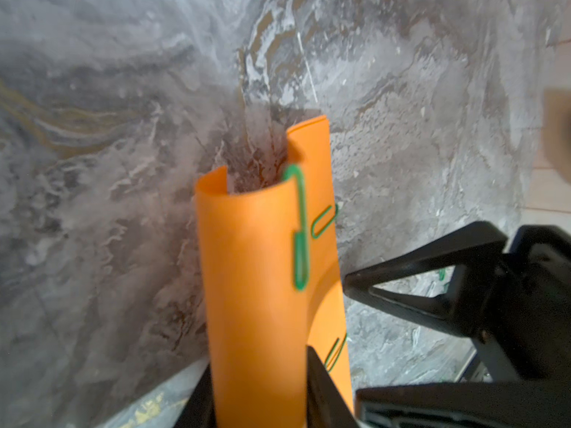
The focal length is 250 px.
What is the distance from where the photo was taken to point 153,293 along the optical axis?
0.080 meters

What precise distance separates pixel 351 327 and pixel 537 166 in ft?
1.657

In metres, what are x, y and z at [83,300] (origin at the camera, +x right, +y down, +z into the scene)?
(-0.059, 0.023, 0.067)

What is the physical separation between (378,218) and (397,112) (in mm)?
60

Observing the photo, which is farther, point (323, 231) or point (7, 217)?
point (323, 231)

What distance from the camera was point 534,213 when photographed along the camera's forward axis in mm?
479

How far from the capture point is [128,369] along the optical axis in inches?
3.09

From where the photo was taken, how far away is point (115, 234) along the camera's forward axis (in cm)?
7.0

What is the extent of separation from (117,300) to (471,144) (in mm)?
283

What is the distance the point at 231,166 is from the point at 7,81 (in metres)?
0.059

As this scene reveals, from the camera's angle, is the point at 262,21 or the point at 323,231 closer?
the point at 262,21

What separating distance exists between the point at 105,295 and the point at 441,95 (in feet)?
0.729

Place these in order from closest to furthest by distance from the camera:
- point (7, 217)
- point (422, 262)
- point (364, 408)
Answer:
point (7, 217), point (364, 408), point (422, 262)

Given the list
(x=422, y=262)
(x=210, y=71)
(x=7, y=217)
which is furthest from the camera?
(x=422, y=262)

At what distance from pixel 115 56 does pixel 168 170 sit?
1.22 inches

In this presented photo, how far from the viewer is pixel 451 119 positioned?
0.201m

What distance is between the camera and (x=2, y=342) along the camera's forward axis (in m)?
0.057

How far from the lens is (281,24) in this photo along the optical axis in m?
0.094

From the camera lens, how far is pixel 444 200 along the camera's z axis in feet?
0.724

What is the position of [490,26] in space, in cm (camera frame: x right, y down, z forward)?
(16.3, -14.0, 21.6)

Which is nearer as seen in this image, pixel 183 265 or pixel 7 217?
pixel 7 217

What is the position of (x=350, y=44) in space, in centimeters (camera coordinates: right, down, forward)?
(2.9, -7.3, 11.9)

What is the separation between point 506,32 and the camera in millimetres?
241
